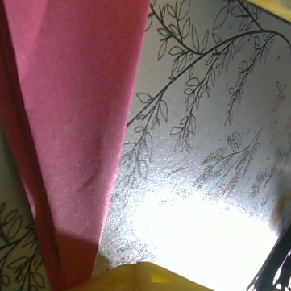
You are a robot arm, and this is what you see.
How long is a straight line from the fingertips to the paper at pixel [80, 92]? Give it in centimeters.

6.1 centimeters.

